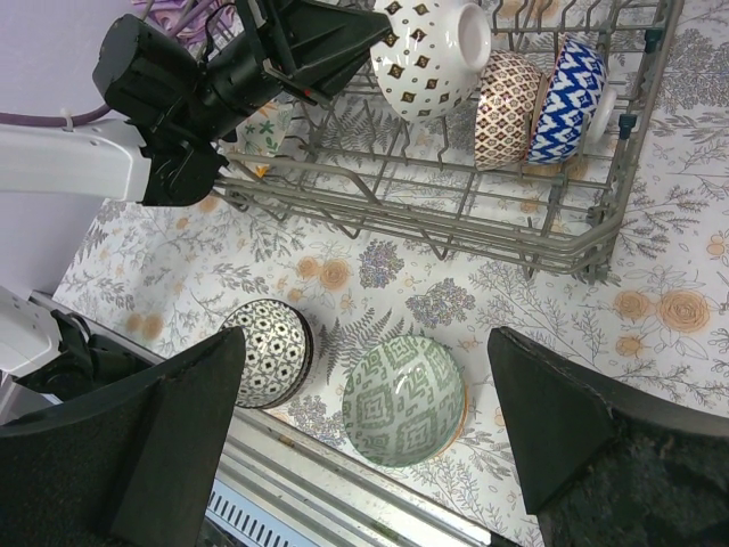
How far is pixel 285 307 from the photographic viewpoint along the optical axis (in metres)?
0.47

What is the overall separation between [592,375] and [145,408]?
9.4 centimetres

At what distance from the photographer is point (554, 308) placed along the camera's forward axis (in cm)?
43.6

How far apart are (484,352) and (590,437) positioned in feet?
1.23

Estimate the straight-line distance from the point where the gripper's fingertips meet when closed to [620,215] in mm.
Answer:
226

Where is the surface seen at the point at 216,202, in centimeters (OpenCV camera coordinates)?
(-22.7, -11.4, 66.5)

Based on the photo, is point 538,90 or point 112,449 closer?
point 112,449

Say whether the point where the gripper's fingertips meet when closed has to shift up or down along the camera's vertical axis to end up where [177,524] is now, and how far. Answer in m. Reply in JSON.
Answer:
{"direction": "down", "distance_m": 0.036}

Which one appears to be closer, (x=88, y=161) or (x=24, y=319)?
(x=88, y=161)

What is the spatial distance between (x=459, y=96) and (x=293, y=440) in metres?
0.39

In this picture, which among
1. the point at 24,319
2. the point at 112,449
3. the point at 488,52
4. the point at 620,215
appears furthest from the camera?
the point at 24,319

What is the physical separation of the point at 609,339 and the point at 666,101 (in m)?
0.26

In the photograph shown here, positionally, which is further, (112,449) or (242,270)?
(242,270)

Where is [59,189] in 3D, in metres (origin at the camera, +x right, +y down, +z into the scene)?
(-0.253, -0.073, 0.362)

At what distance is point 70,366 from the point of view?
1.683ft

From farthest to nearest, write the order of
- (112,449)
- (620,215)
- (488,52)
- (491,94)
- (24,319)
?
(24,319) → (491,94) → (488,52) → (620,215) → (112,449)

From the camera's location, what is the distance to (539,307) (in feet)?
1.45

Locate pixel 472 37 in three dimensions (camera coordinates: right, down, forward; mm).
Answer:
(80, -187, 342)

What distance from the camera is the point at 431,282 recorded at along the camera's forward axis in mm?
494

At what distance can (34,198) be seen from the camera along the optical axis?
0.74 m

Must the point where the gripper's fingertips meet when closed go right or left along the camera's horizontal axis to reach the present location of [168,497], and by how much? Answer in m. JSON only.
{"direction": "left", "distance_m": 0.042}

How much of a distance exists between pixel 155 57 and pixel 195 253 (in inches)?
13.65

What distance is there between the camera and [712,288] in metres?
0.39

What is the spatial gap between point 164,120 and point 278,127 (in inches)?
6.29

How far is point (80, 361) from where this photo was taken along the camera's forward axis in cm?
52.3

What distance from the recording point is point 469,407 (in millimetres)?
436

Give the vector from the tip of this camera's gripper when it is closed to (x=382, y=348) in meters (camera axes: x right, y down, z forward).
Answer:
(0.014, 0.048, 0.281)
